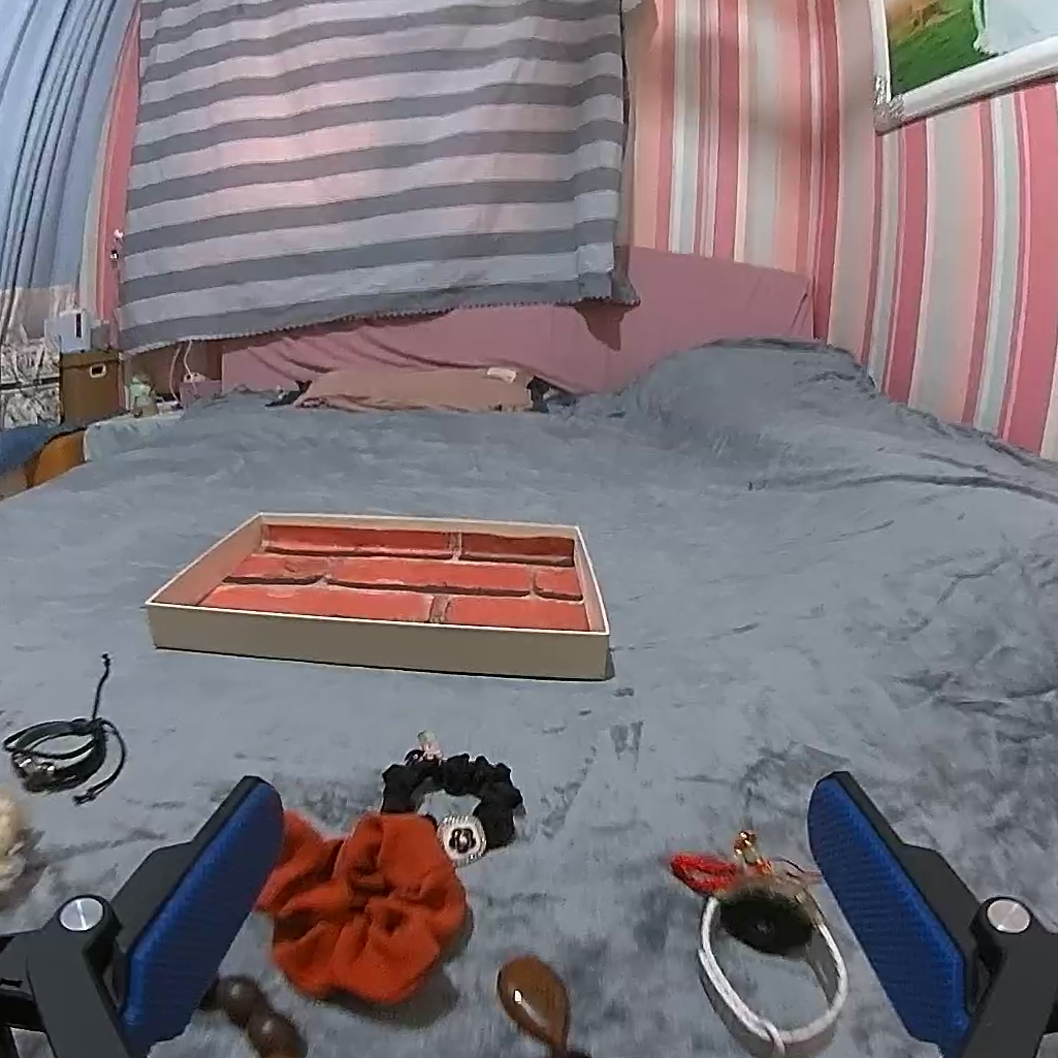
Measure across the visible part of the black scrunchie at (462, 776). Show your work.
Physical size ≈ 6.5 cm
Edges: (387, 769), (516, 812)
Apparent size = √((516 - 387)² + (812 - 769)²) = 136 px
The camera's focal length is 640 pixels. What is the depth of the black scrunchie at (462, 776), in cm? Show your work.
Distance = focal length × physical size / apparent size = 640 × 6.5 / 136 = 30.6 cm
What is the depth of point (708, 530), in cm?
75.6
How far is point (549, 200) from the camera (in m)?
1.72
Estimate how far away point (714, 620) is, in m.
0.51
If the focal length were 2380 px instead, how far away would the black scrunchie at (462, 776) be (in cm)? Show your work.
Distance = focal length × physical size / apparent size = 2380 × 6.5 / 136 = 113.8 cm
